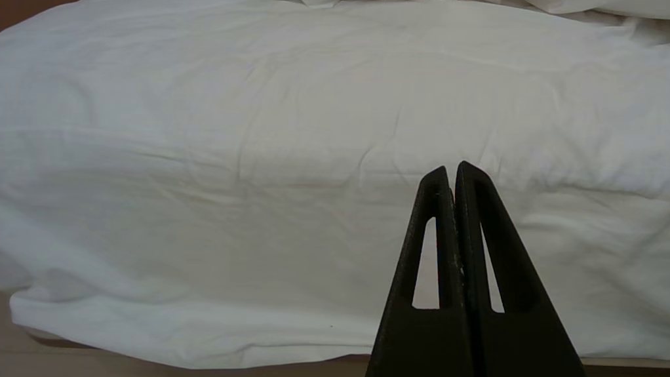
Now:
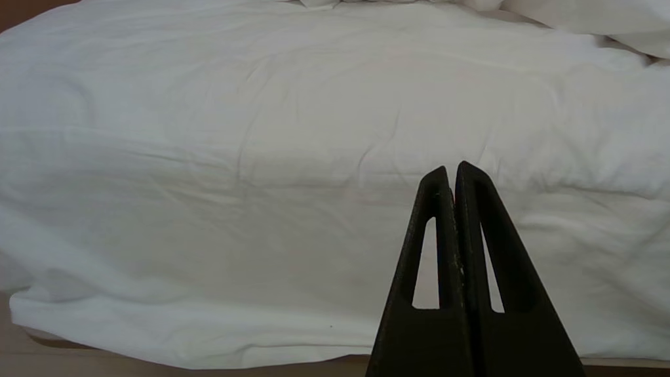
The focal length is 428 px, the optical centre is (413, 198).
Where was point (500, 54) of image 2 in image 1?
[501, 52]
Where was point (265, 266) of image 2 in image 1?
[265, 266]
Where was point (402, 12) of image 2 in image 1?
[402, 10]
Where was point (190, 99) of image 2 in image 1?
[190, 99]
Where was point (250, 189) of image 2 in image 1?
[250, 189]
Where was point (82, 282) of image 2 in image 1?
[82, 282]
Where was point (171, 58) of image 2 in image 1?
[170, 57]
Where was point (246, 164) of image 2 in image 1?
[246, 164]
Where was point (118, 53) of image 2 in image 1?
[117, 52]
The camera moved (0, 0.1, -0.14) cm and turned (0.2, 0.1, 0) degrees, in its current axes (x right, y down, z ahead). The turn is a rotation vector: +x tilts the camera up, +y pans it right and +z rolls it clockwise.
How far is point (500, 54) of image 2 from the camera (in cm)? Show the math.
Match in image 1: (501, 52)
Lens distortion: small
Corrected for the turn = (501, 52) rotated by (-0.2, -0.1, 0) degrees = (500, 54)
Shift in x = 500 - 500 = 0 px, too small to triangulate
Depth ~ 49.2 cm
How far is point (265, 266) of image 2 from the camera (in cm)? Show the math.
Match in image 1: (265, 266)
Lens distortion: small
Corrected for the turn = (265, 266) rotated by (-0.2, -0.1, 0) degrees = (264, 268)
Shift in y = 268 - 266 = 2 px, too small to triangulate
Depth ~ 44.8 cm
